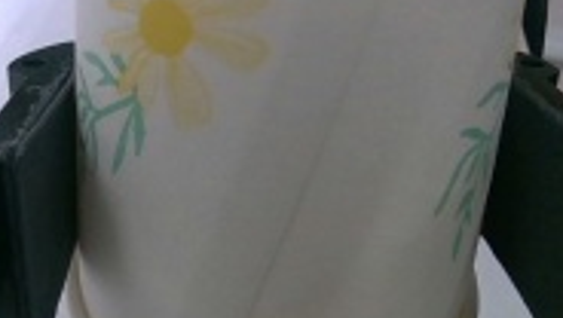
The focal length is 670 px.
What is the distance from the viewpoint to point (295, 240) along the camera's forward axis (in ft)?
0.239

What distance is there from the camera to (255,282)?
7.4cm

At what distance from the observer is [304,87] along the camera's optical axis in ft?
0.215

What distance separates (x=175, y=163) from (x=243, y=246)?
0.011m

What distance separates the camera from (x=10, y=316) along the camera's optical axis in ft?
0.244

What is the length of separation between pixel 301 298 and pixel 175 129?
23 mm

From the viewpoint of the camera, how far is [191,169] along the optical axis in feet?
0.233

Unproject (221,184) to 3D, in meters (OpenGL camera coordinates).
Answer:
(-0.007, -0.003, -0.071)

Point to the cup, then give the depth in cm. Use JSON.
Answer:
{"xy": [301, 22], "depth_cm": 6.2}

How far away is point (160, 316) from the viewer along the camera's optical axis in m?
0.078

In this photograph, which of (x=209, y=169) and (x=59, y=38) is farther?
(x=59, y=38)

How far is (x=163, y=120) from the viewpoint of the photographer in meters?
0.070

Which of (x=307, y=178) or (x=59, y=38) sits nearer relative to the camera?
(x=307, y=178)

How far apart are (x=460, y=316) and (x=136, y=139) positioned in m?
0.050

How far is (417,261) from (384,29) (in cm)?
2.9

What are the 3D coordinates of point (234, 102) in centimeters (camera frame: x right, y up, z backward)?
(-0.5, 0.6, -6.7)

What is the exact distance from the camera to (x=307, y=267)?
7.4 cm
